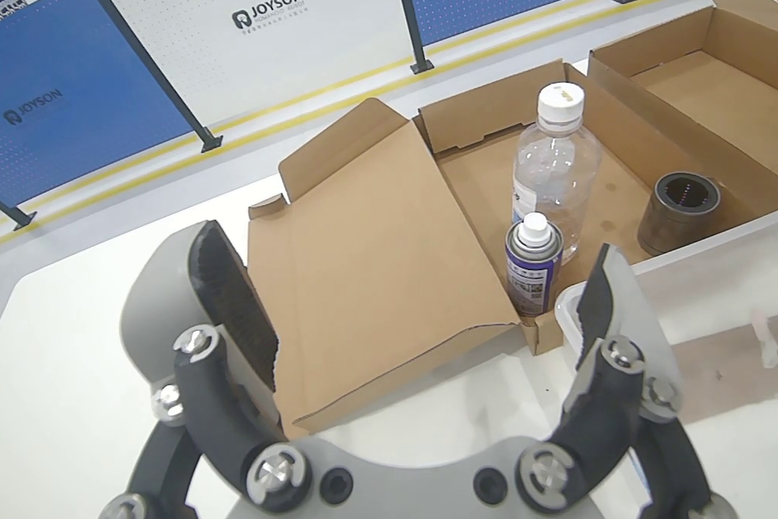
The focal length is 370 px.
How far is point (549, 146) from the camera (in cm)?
27.0
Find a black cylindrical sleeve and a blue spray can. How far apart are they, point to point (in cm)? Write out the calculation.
Black cylindrical sleeve: pixel (677, 213), depth ~ 30.2 cm
Blue spray can: pixel (534, 264), depth ~ 28.1 cm
Offset in the image plane ~ 13.5 cm
Depth offset = 30.2 - 28.1 = 2.1 cm
Straight-line distance = sqrt(offset in the image plane**2 + depth offset**2) = sqrt(13.5**2 + 2.1**2) = 13.7 cm
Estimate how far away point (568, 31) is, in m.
2.272
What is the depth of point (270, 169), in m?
2.068
